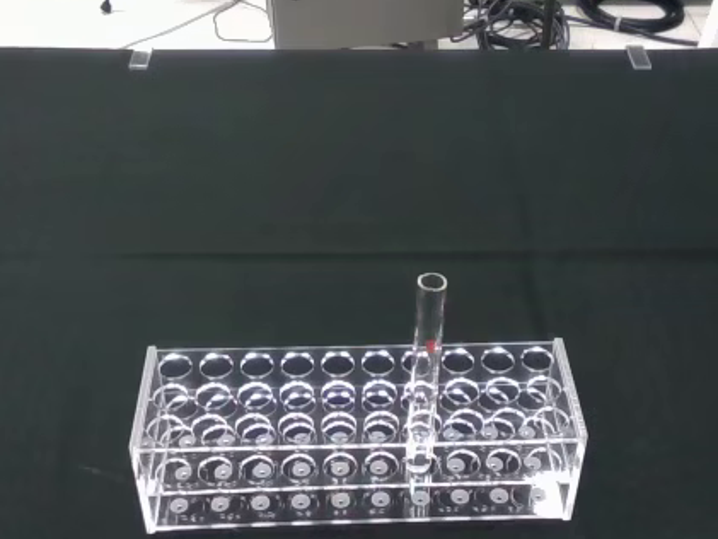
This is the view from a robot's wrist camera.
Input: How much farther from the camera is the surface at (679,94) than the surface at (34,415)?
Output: Around 33.5 cm, I think.
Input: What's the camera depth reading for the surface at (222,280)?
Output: Around 78.5 cm.
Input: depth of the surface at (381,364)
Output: 61.9 cm or so.
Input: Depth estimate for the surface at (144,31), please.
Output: It's 247.5 cm away.
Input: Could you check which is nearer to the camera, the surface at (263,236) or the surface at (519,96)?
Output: The surface at (263,236) is closest.
